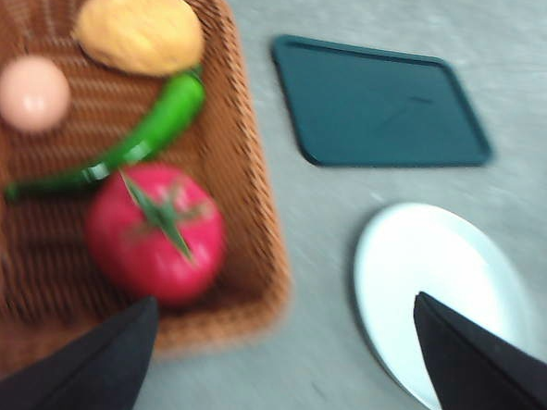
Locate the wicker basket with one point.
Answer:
column 253, row 213
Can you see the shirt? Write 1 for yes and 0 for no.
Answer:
0
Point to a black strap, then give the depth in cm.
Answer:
I can't see the black strap here.
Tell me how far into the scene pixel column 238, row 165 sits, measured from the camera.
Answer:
Seen from the camera, pixel column 238, row 165 lies at a depth of 31.1 cm.
